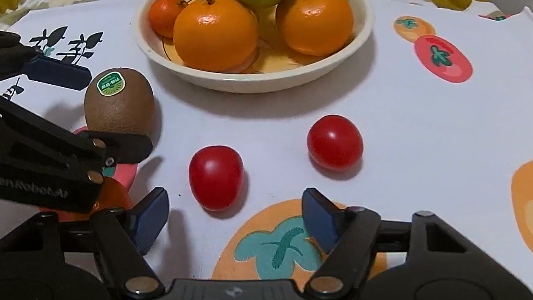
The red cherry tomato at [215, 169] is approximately 1 in in width.
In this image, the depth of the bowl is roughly 7 in.
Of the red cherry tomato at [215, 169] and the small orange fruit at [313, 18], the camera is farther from the small orange fruit.
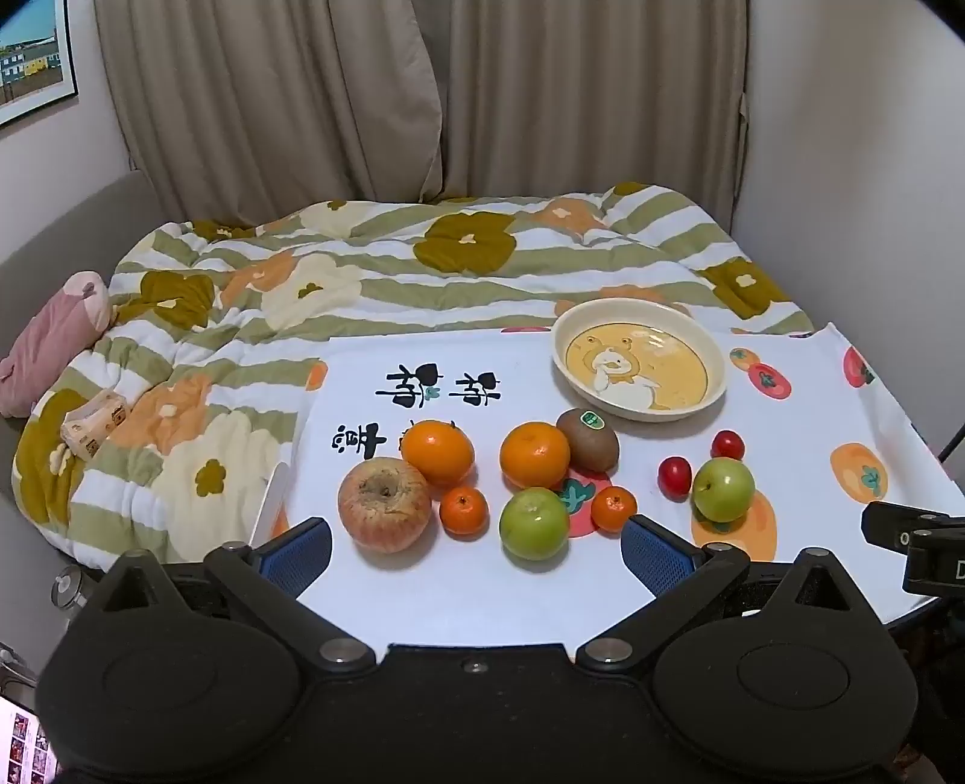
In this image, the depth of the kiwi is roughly 15 in.
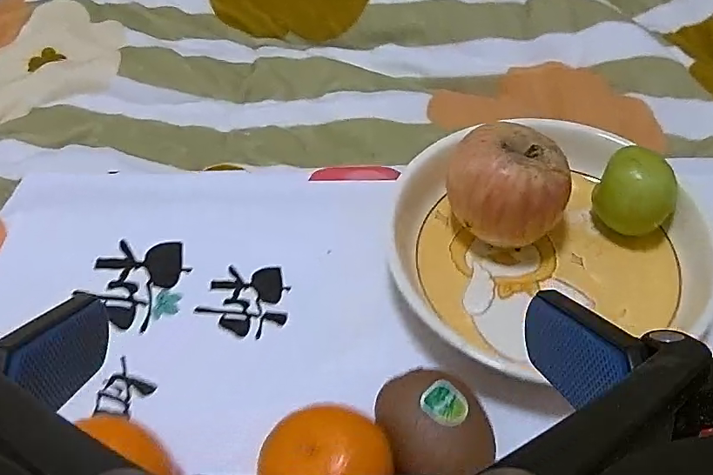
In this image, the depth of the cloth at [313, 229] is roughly 16 in.
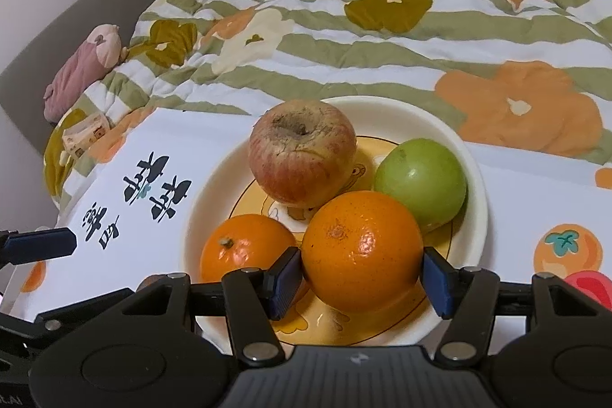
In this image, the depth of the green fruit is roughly 7 in.
